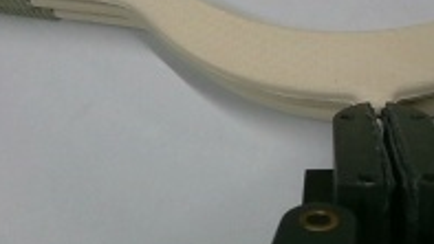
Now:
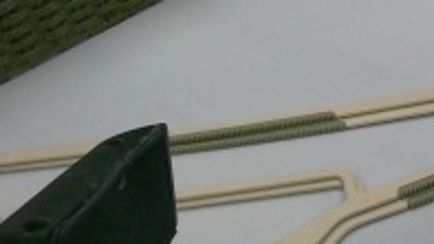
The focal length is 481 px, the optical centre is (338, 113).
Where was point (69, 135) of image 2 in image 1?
out of view
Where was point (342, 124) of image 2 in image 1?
out of view
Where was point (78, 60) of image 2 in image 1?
out of view
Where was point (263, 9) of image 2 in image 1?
out of view
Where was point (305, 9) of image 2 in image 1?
out of view
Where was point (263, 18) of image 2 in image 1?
out of view
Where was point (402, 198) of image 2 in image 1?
out of view
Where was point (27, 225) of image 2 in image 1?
on the gripper
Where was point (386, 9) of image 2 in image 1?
out of view
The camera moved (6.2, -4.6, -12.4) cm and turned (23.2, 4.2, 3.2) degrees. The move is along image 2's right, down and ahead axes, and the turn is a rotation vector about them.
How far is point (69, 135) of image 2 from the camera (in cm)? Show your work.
In image 1: out of view, so can't triangulate
Estimated depth ≈ 34.3 cm
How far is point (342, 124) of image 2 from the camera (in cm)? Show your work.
In image 1: out of view, so can't triangulate
Estimated depth ≈ 32.1 cm
